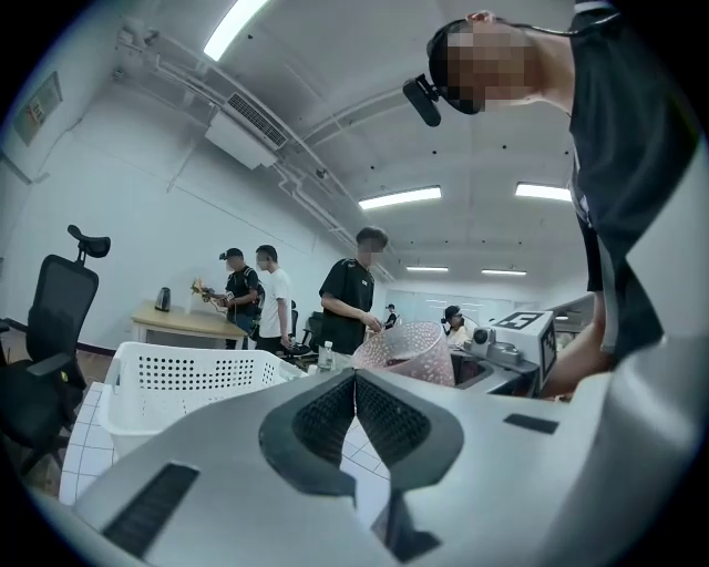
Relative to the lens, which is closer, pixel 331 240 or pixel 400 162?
pixel 400 162

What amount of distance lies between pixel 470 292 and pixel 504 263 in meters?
1.604

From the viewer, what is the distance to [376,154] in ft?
7.549

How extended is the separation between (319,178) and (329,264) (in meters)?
1.882

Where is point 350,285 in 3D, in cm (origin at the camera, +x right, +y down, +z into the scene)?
(-1.4, -0.3, 116.3)

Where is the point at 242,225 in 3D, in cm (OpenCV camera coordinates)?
(-165.1, -90.4, 215.5)

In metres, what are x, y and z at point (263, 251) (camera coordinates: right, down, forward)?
(-0.926, -0.350, 1.592)

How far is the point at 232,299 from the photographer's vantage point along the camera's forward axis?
1593 millimetres

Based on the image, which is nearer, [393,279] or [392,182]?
[392,182]

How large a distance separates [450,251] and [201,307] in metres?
6.069

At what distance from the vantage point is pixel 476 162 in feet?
6.250

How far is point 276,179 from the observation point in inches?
99.08

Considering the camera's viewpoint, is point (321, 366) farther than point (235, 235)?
No

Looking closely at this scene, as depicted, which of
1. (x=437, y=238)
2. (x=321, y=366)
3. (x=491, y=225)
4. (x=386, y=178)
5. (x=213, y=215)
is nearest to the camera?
(x=321, y=366)

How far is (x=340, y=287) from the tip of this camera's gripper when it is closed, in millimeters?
1037

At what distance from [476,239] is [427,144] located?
3.136 m

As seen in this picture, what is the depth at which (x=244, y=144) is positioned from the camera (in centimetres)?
150.3

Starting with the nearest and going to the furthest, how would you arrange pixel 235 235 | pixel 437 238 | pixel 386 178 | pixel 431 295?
1. pixel 235 235
2. pixel 386 178
3. pixel 437 238
4. pixel 431 295

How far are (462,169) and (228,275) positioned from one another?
13.113ft

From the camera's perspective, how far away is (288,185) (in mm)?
2434

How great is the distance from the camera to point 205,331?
3.584 feet

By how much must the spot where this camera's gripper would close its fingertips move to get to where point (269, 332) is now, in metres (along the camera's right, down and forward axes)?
(-0.832, 0.417, 1.422)

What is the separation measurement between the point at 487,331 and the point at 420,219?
424.9cm

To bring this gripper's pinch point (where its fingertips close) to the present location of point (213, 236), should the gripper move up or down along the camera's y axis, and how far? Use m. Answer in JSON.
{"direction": "up", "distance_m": 0.721}

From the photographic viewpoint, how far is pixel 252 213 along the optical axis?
2.257 metres

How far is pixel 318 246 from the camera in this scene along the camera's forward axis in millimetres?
3543

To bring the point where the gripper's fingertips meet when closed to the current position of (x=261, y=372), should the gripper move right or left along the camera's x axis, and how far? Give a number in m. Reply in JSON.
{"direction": "left", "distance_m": 0.261}
